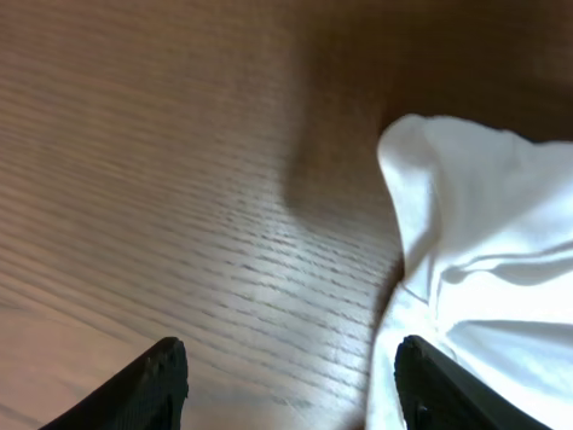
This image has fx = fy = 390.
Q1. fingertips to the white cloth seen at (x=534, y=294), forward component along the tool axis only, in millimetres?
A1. I'd say 41 millimetres.

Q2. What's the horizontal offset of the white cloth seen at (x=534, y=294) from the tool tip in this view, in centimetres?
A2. Something like 8.6 centimetres to the right.

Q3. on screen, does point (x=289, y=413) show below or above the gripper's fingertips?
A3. Point (x=289, y=413) appears below the gripper's fingertips in the picture.

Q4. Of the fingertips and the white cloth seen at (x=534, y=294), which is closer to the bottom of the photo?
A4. The fingertips are closer to the bottom edge than the white cloth seen at (x=534, y=294).

